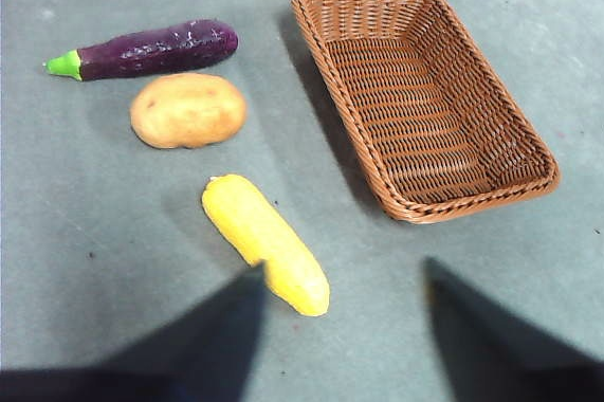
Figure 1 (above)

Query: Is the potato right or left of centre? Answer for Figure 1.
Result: left
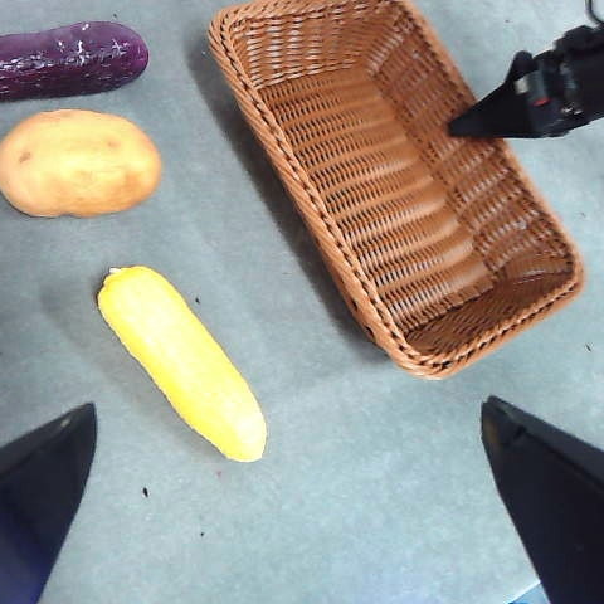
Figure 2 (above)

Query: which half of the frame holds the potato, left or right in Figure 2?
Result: left
